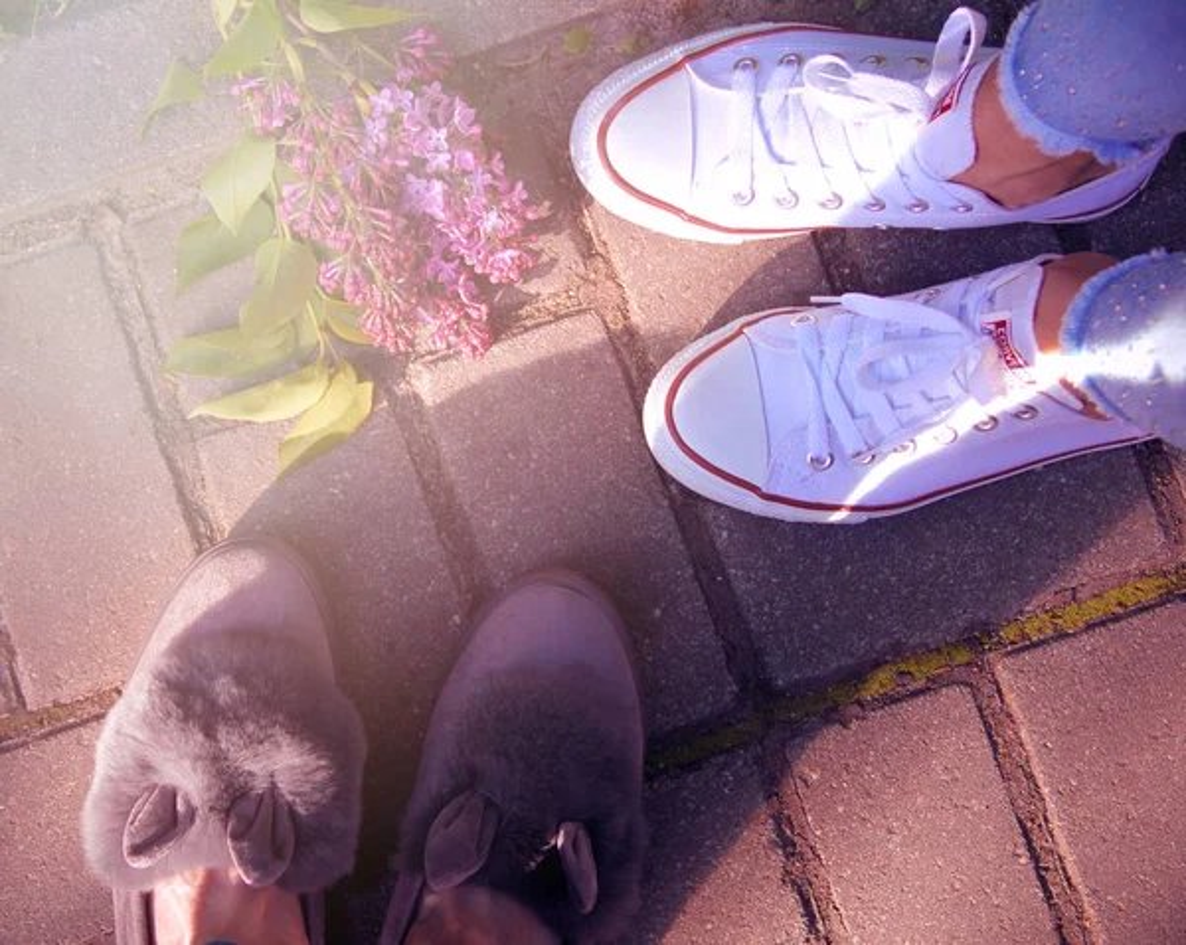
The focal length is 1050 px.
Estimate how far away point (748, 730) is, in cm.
55.4
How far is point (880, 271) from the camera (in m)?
0.562
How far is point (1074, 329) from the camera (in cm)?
43.0
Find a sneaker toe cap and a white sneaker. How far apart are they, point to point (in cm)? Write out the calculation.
Sneaker toe cap: at (724, 414), depth ≈ 53.1 cm
White sneaker: at (872, 404), depth ≈ 51.7 cm
Offset in the image plane ≈ 7.1 cm
Depth offset = 53.1 − 51.7 = 1.4 cm
Distance = √(offset in the image plane² + depth offset²) = √(7.1² + 1.4²) = 7.2 cm
